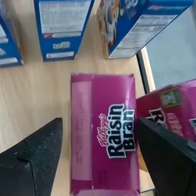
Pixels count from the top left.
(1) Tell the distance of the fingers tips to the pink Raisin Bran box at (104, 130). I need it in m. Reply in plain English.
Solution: The Euclidean distance from the gripper fingertips to the pink Raisin Bran box at (104, 130) is 0.008 m.
